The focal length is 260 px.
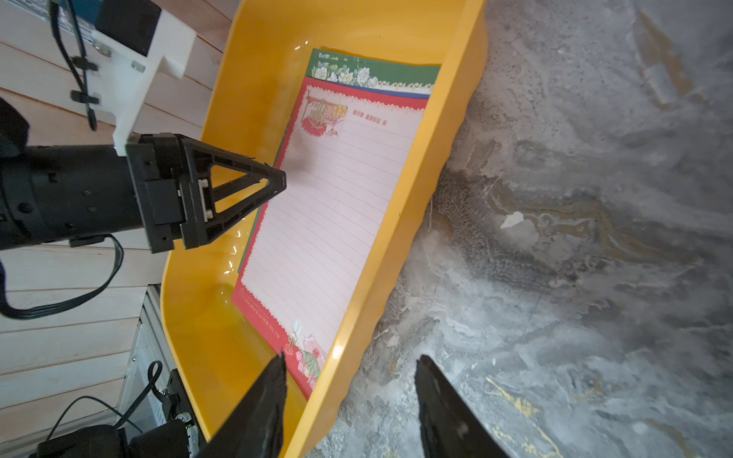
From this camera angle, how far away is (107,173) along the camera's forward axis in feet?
0.50

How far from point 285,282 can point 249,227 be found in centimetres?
9.0

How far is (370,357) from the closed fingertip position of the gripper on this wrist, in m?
0.11

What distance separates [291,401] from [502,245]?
0.20 meters

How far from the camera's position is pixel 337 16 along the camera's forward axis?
0.23 metres

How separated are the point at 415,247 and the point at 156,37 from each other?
20.8cm

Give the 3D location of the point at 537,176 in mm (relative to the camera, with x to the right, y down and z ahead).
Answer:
(107, -26, 146)

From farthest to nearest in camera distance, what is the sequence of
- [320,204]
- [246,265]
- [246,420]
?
[246,265] → [320,204] → [246,420]

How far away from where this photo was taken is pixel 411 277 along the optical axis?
0.19 m

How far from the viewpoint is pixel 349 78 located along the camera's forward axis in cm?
24.0

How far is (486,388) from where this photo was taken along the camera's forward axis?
0.15 meters

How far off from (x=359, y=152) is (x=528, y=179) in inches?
4.92

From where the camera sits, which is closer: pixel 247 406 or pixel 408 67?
pixel 247 406

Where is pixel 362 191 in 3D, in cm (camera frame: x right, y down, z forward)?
(0.9, -2.6, 21.5)

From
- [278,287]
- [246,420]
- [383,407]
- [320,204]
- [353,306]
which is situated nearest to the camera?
[246,420]

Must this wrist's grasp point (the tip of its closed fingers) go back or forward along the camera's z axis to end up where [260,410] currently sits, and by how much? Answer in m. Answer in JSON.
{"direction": "back", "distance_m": 0.030}

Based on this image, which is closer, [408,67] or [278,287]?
[408,67]

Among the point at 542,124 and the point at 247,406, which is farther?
the point at 542,124

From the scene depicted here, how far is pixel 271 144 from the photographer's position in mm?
292

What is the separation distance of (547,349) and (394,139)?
15.7 centimetres

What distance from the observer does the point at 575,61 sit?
0.14 meters

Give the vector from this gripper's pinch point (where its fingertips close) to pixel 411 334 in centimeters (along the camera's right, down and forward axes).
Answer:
(4.2, 2.1, 8.6)

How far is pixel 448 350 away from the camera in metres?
0.17

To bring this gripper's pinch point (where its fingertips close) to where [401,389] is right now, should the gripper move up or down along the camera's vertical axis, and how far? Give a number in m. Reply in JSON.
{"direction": "down", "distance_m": 0.057}

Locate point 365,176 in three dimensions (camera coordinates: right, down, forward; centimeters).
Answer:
(1.2, -3.9, 21.5)

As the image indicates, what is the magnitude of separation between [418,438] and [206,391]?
0.18 meters

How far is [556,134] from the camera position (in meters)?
0.14
